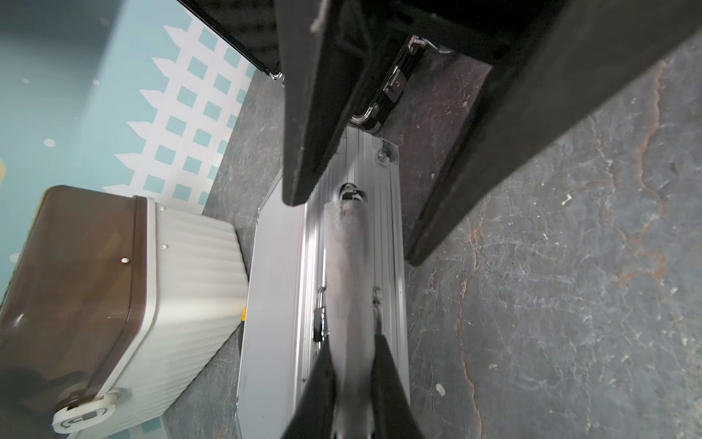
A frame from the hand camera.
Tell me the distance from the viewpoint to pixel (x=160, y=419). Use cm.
44.0 centimetres

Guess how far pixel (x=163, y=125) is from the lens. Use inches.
19.3 inches

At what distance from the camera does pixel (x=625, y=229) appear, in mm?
154 millimetres

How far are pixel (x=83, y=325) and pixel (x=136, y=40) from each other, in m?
0.464 metres

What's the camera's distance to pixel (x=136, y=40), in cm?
43.6 centimetres

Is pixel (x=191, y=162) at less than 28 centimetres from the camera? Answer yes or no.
No

